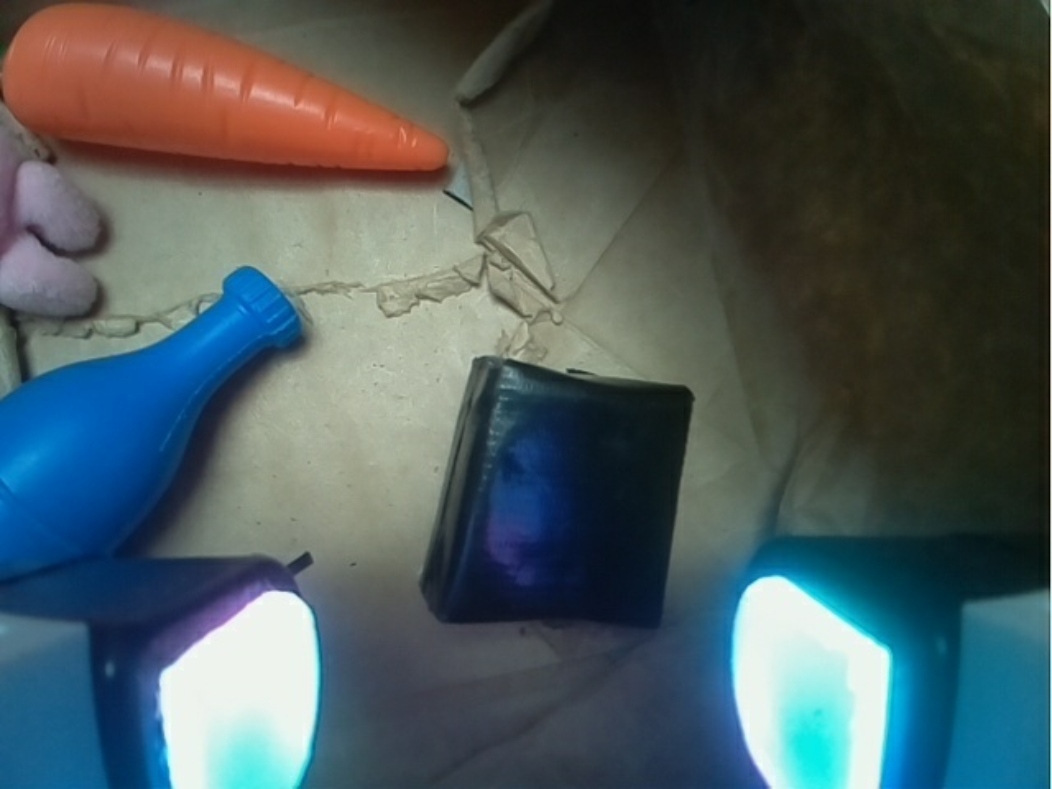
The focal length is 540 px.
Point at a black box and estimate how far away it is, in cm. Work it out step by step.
Location: (556, 508)
Edge pixels: (537, 618), (575, 373)
Span in pixels = sqrt((575 - 537)^2 + (618 - 373)^2) = 248 px
True span ≈ 4.3 cm
Depth = focal length * true span / span in pixels = 540 * 4.3 / 248 = 9.4 cm
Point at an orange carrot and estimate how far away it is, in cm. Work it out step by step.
Location: (107, 74)
Edge pixels: (219, 157), (234, 41)
Span in pixels = sqrt((234 - 219)^2 + (157 - 41)^2) = 117 px
True span ≈ 2.2 cm
Depth = focal length * true span / span in pixels = 540 * 2.2 / 117 = 10.2 cm
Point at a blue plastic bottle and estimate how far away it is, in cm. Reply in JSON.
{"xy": [96, 431], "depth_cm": 8.6}
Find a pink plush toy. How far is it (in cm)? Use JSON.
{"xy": [45, 214], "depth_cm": 9.9}
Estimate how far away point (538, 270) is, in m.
0.121
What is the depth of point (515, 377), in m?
0.092
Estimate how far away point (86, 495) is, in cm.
8.5
